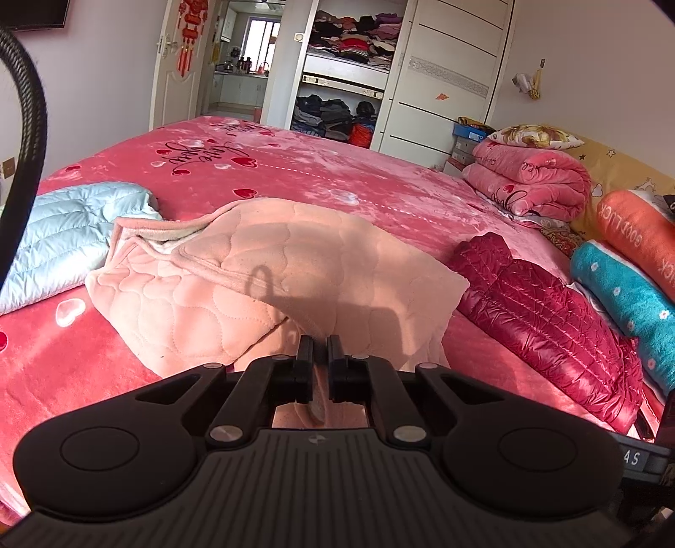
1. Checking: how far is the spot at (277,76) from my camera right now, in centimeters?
229.9 cm
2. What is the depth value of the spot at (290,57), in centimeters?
210.8 cm
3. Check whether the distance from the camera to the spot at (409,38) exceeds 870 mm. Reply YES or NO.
YES
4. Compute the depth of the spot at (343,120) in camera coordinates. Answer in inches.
92.1 in
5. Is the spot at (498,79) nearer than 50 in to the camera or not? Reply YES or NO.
NO
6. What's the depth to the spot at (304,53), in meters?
1.890 m
